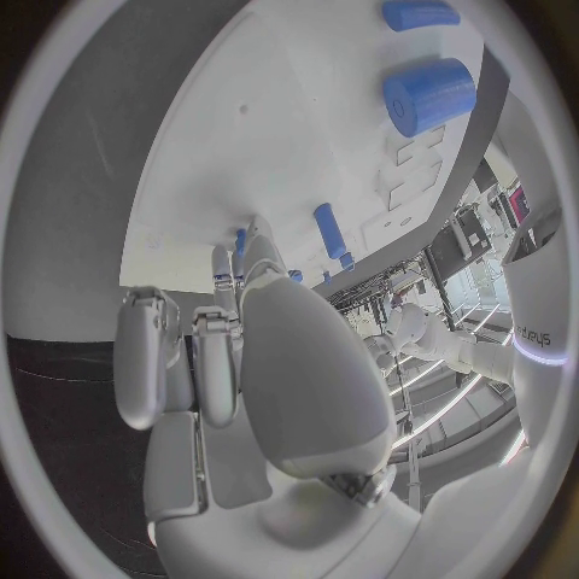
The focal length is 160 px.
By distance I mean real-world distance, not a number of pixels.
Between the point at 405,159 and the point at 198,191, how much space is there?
16.5cm

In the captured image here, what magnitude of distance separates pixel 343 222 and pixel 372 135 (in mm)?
98

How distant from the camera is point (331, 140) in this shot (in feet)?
0.293

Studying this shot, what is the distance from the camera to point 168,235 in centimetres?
11.2

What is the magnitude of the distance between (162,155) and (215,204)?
1.90 inches

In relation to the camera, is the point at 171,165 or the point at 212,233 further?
the point at 212,233

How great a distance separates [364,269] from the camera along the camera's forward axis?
0.478m

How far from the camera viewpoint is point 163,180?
7.1 centimetres

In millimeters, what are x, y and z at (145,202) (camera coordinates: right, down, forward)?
(-87, -44, 75)

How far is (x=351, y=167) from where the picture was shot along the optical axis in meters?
0.114

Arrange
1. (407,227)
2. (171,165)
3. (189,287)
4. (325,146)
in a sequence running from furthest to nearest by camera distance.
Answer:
(407,227)
(189,287)
(325,146)
(171,165)

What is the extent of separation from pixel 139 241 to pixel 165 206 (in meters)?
0.049

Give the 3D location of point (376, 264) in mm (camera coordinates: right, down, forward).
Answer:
(304, -63, 481)

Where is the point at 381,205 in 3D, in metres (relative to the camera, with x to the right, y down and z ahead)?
(0.122, -0.083, 0.172)

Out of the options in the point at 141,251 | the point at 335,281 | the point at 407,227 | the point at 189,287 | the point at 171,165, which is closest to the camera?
the point at 171,165

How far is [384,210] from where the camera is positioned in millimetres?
182

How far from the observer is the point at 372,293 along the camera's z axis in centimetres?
77.5

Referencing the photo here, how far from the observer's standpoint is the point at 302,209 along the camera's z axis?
0.470 ft

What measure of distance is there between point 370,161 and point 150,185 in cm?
16.2

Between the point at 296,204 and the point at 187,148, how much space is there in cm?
9.4

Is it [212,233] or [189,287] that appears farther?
[189,287]

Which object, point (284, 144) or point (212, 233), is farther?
point (212, 233)

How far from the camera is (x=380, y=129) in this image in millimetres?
85
